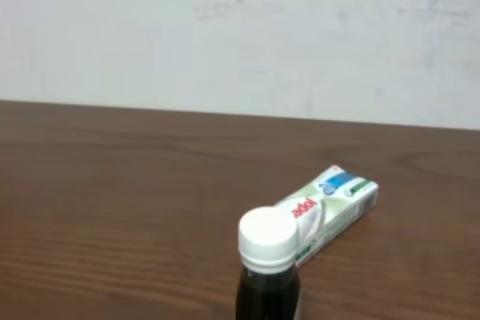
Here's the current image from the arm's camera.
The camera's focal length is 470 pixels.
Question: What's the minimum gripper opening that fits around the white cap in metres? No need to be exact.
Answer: 0.03

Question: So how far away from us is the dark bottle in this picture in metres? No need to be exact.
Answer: 0.23

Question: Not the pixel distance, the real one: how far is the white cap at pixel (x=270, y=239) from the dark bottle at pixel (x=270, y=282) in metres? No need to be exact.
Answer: 0.02

